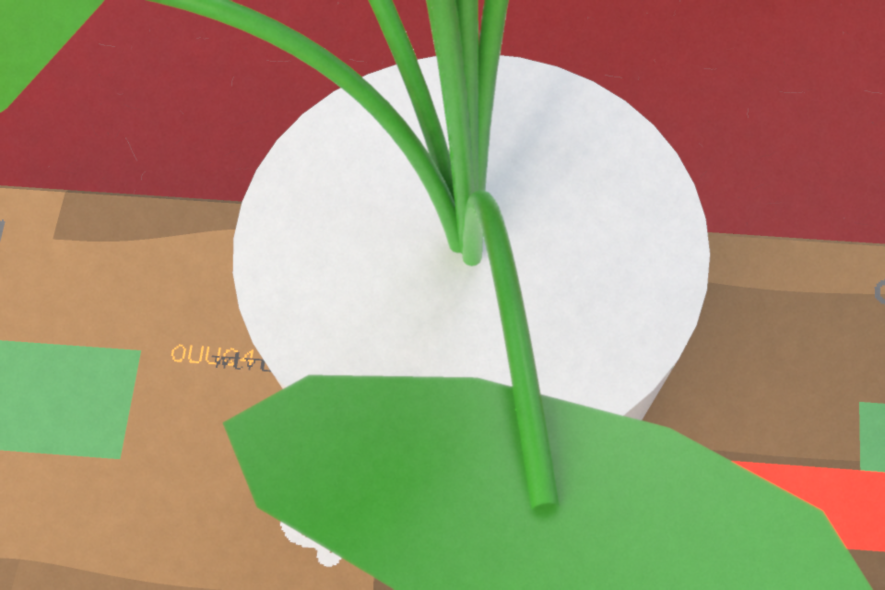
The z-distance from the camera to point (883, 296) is 471 millimeters.
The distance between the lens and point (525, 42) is 1550 millimeters.
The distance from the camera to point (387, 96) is 399 millimeters.
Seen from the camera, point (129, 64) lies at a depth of 1549 millimeters.
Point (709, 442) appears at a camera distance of 452 millimeters.
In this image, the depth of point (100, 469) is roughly 452 millimeters.
